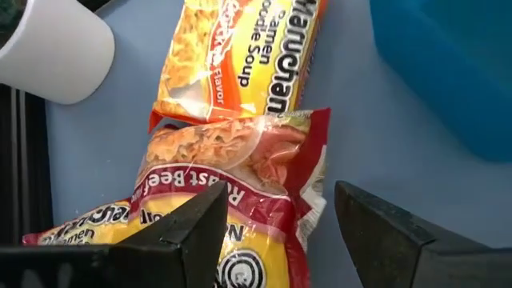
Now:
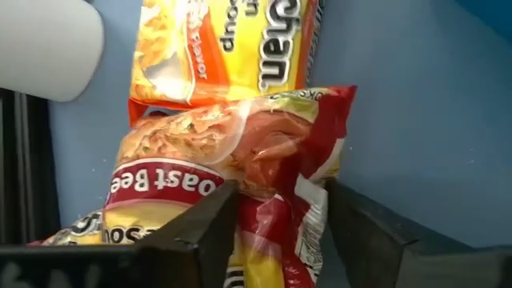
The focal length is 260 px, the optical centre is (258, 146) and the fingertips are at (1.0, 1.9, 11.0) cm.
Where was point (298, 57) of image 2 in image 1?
[295, 98]
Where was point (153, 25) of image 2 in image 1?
[179, 55]
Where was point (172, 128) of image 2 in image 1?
[205, 140]
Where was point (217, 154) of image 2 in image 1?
[238, 157]
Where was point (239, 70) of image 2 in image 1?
[251, 100]
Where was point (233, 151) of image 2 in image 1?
[250, 154]
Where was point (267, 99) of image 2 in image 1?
[275, 118]
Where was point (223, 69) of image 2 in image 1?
[238, 98]
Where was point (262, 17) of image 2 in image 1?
[271, 66]
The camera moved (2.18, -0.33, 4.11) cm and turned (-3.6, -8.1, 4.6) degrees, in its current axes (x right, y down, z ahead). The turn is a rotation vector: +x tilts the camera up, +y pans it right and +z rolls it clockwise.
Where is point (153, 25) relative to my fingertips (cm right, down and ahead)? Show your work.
Match in image 1: (179, 55)
Lens distortion: small
With the camera's turn undone = (179, 55) rotated by (3.6, 8.1, -4.6) degrees = (209, 45)
Disparity in x = 209 - 153 = 56 px
Pixels from centre = 209 - 258 = -49 px
Depth = (focal length * move right - pixels from centre * move ahead) / disparity = (260 * 2.18 - (-49) * 4.11) / 56 = (566.8 - (-201.39)) / 56 = 768.19 / 56 = 13.7 cm
Right of the camera = (x - centre x) * depth / focal length = (153 - 258) * 13.7 / 260 = -5.5 cm
Down from the camera = (y - centre y) * depth / focal length = (25 - 146) * 13.7 / 260 = -6.4 cm
From the fingertips = (right, down, depth) - fingertips = (-5.5, -6.4, 13.7) - (1.0, 1.9, 11.0) = (-6.5, -8.3, 2.7) cm
Between the fingers? no
